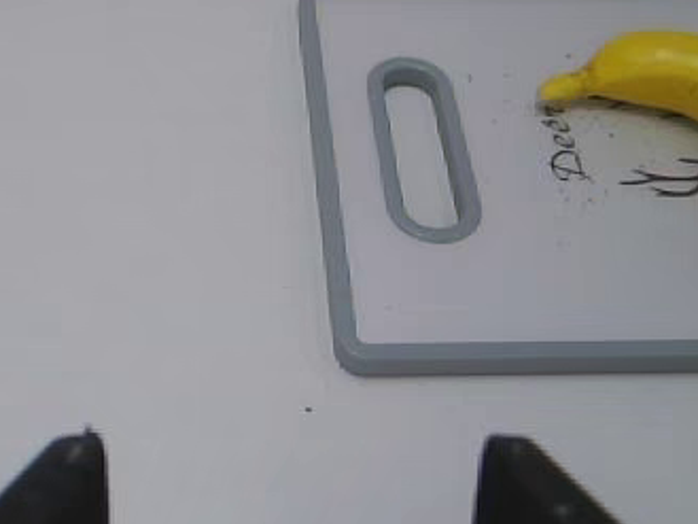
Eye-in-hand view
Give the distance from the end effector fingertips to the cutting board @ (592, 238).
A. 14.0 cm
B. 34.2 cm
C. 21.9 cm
B
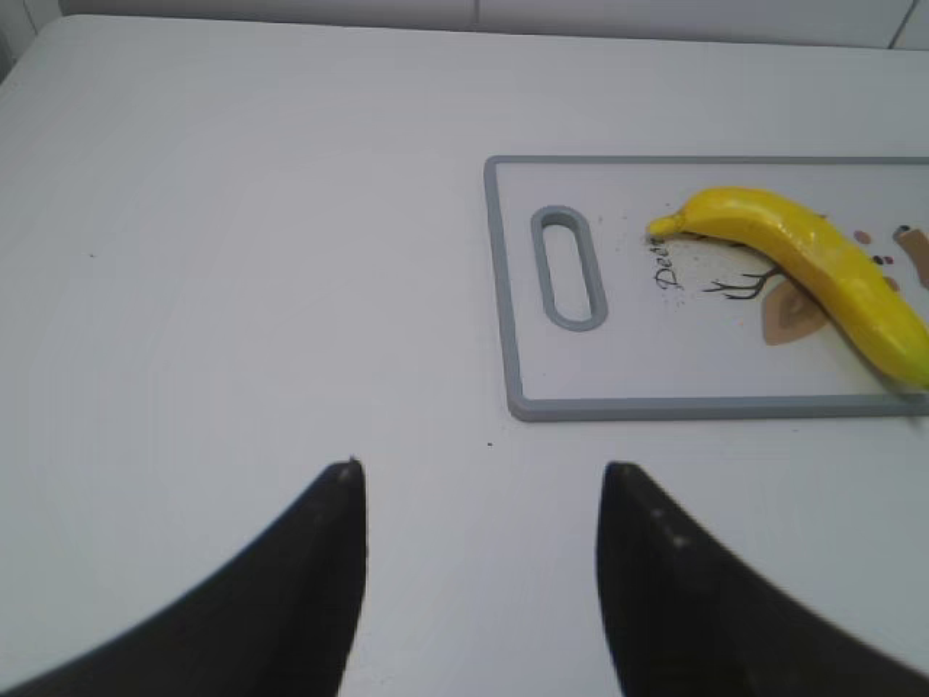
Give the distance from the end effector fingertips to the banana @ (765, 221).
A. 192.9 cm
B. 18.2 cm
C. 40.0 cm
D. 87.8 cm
C
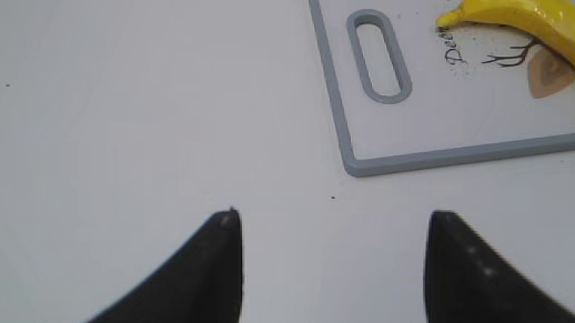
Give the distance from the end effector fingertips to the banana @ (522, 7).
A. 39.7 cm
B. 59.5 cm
A
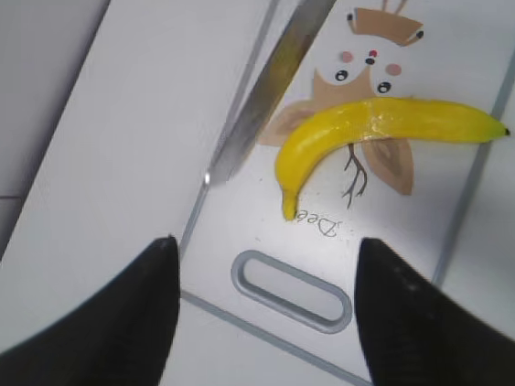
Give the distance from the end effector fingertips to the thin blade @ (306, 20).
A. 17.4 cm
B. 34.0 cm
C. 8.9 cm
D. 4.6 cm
B
